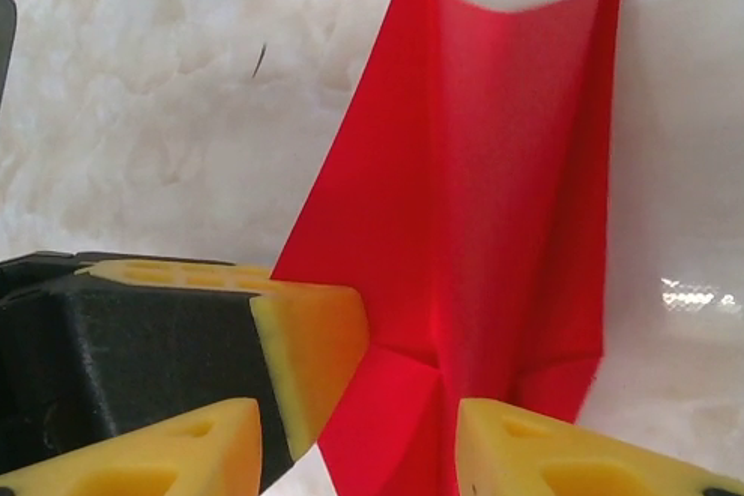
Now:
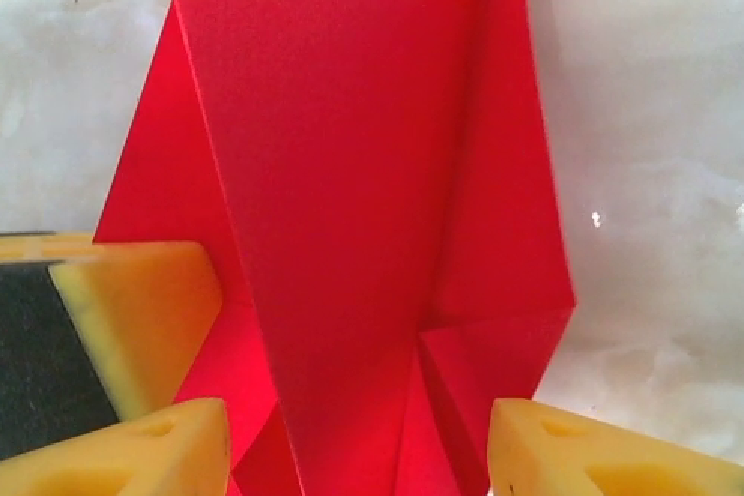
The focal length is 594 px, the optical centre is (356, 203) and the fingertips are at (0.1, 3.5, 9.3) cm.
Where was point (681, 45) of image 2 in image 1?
out of view
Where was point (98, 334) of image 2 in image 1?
[279, 357]
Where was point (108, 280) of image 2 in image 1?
[290, 313]
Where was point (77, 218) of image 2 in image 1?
[237, 253]
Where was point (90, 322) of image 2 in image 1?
[274, 347]
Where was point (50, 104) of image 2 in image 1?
[222, 158]
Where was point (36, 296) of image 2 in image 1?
[238, 321]
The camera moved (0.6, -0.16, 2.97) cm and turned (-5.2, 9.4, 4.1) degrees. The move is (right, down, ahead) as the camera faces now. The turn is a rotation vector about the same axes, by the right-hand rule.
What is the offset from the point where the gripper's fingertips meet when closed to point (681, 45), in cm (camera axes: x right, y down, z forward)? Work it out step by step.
Same point in image 1: out of view, so can't triangulate
Depth by eye ≈ 10.9 cm
Right of the camera = (x - centre x) * depth / focal length = (681 - 356) * 10.9 / 594 = 6.0 cm
Down from the camera = (y - centre y) * depth / focal length = (45 - 203) * 10.9 / 594 = -2.9 cm
Offset = (right, down, depth) - fingertips = (6.0, -2.9, 10.9) - (0.1, 3.5, 9.3) = (5.9, -6.4, 1.6) cm
Would closing now pinch that exact spot? no
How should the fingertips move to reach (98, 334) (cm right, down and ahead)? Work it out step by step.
Same point in image 1: (279, 357)
Lens distortion: small
Without the rotation = (279, 357) rotated by (5.2, -9.4, -4.1) degrees = (189, 313)
Shift in x = 189 - 98 = 91 px
Pixels from centre = 189 - 356 = -167 px
Depth = (focal length * move right - pixels from centre * move ahead) / shift = (594 * 0.6 - (-167) * 2.97) / 91 = (356.4 - (-495.99)) / 91 = 852.39 / 91 = 9.4 cm
Right of the camera = (x - centre x) * depth / focal length = (98 - 356) * 9.4 / 594 = -4.1 cm
Down from the camera = (y - centre y) * depth / focal length = (334 - 203) * 9.4 / 594 = 2.1 cm
Offset = (right, down, depth) - fingertips = (-4.1, 2.1, 9.4) - (0.1, 3.5, 9.3) = (-4.2, -1.4, 0.1) cm
Would closing now pinch that exact spot? maybe
